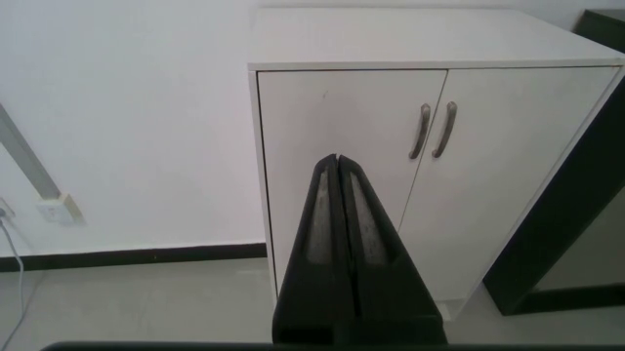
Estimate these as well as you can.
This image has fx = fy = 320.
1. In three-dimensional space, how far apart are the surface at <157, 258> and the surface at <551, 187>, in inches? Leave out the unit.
43
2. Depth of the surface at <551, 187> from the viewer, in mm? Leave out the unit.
725
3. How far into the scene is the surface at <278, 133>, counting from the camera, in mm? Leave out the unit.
425
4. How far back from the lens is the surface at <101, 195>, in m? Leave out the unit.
0.84
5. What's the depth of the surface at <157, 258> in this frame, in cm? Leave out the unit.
100
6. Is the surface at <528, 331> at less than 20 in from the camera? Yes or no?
no
